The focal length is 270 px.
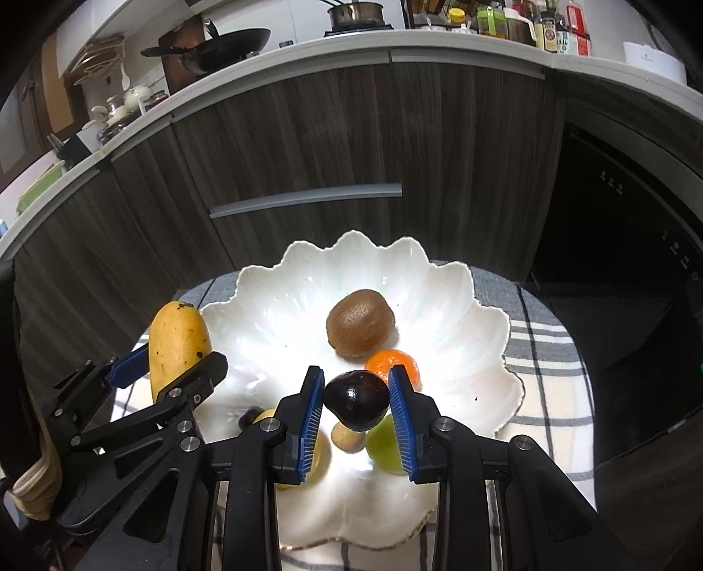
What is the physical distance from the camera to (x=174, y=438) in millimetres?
73

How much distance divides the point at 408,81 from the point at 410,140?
148 mm

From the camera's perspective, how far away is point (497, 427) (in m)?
0.148

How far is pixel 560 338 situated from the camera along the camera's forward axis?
9.41 inches

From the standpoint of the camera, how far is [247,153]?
23.25 inches

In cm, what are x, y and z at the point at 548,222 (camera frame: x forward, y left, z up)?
(56.6, -51.5, 21.2)

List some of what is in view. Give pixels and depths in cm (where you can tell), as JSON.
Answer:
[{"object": "grey drawer handle", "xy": [305, 200], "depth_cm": 68.4}, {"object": "wok", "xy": [229, 42]}]

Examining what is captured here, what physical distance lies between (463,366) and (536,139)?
61.3cm

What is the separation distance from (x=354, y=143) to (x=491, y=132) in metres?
0.328

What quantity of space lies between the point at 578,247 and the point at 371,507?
0.683 metres

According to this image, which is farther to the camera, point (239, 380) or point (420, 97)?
point (420, 97)

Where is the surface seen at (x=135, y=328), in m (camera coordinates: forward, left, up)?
(0.800, 0.858, -0.102)

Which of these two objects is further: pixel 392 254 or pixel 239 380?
pixel 392 254

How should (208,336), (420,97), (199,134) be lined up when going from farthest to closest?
1. (199,134)
2. (420,97)
3. (208,336)

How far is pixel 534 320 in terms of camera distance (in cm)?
26.0

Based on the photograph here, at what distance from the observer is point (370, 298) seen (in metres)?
0.238

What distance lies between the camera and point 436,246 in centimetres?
75.3

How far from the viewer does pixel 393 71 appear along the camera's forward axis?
41.4 cm
